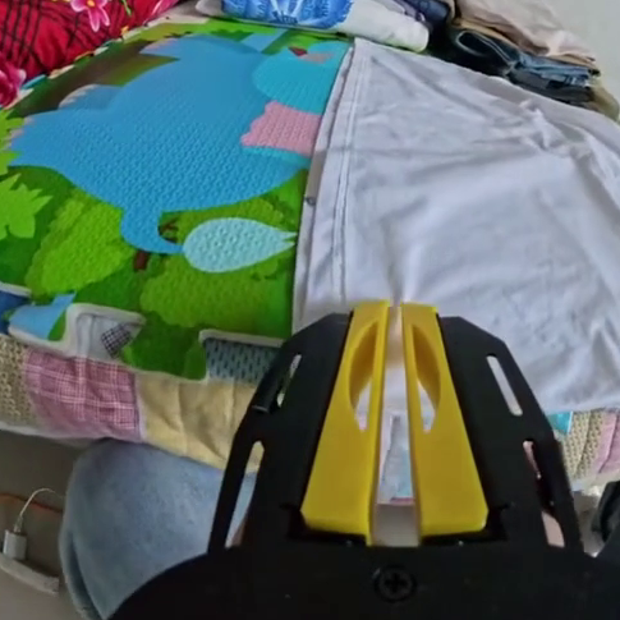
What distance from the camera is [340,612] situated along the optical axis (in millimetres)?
43

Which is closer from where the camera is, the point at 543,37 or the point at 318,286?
the point at 318,286

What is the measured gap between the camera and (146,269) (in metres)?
0.23

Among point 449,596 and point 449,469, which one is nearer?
point 449,596

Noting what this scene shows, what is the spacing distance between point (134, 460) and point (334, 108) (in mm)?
406

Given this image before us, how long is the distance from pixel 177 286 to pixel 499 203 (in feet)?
0.97

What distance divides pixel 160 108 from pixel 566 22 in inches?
50.00

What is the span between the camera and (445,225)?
0.28 metres

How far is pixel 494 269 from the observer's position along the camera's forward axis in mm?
259

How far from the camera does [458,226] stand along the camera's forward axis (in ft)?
0.93

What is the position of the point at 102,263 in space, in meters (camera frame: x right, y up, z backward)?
(-0.144, 0.029, -0.232)

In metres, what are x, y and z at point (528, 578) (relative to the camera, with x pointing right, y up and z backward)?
(0.031, -0.043, -0.040)

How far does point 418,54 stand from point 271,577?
0.87m

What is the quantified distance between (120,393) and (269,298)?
11.8 cm

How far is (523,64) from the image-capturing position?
56.7cm

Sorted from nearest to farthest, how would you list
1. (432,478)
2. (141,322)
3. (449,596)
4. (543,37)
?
1. (449,596)
2. (432,478)
3. (141,322)
4. (543,37)

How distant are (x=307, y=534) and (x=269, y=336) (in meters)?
0.16

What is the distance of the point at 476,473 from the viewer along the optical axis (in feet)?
0.21

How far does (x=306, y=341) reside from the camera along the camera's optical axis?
0.10m

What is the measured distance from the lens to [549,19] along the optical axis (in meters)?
0.60

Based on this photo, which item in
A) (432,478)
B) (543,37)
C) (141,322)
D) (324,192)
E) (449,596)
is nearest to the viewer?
(449,596)

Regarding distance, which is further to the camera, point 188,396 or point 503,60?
point 503,60

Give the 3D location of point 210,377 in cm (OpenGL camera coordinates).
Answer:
(-6.3, -4.1, -22.3)
